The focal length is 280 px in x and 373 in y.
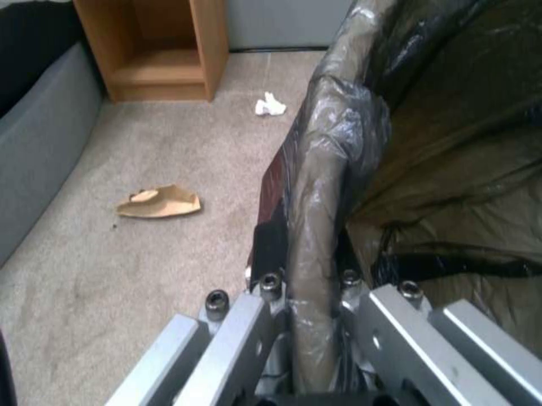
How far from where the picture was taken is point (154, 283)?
2.124 ft

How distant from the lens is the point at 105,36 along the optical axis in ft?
3.359

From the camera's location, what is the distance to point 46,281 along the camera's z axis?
25.50 inches

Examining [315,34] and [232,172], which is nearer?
[232,172]

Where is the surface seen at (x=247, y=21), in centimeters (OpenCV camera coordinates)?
(-9.7, -59.7, 118.0)

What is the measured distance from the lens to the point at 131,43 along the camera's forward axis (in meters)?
1.168

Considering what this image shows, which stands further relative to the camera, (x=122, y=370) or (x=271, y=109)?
(x=271, y=109)

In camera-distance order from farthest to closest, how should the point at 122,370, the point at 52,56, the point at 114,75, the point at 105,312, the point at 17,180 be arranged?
the point at 114,75, the point at 52,56, the point at 17,180, the point at 105,312, the point at 122,370

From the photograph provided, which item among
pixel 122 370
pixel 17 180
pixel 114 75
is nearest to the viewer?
pixel 122 370

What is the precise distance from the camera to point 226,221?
0.731 meters

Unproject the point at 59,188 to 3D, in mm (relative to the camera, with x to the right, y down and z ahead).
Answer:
(-642, -45, 837)

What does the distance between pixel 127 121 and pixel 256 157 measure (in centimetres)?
52.7

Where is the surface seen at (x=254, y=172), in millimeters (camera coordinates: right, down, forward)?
(-45, -78, 823)

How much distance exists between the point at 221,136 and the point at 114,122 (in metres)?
0.423

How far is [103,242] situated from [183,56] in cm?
67.7

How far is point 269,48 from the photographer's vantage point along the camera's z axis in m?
1.233

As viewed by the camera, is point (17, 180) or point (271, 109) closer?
point (17, 180)

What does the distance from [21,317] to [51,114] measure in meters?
0.445

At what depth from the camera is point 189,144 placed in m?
0.927

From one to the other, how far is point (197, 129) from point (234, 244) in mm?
423

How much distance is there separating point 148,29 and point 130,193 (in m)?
0.717

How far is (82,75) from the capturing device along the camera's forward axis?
0.929 m

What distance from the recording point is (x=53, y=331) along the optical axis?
576 millimetres
